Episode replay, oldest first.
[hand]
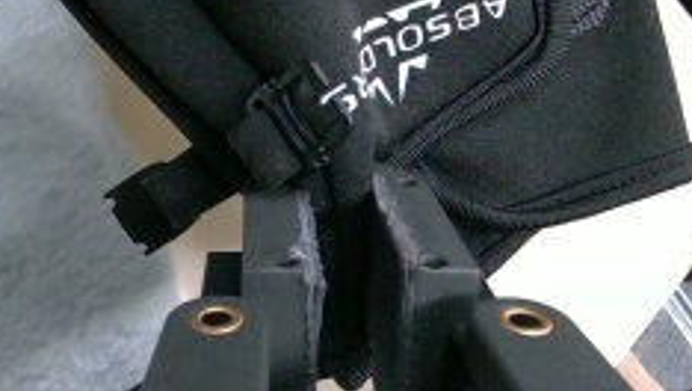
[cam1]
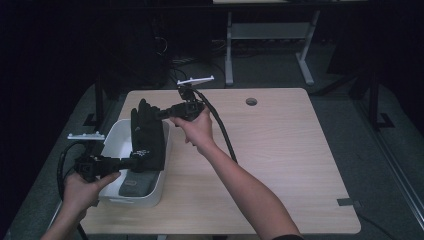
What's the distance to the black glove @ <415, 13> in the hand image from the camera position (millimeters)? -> 111 mm
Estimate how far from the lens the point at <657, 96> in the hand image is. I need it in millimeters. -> 155 mm
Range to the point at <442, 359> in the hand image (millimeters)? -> 80 mm
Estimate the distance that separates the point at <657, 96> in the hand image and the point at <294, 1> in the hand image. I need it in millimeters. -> 101 mm
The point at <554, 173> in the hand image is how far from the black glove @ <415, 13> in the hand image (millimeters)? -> 53 mm
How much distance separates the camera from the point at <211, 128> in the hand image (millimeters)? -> 94 mm
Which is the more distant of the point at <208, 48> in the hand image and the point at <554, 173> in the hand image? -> the point at <554, 173> in the hand image
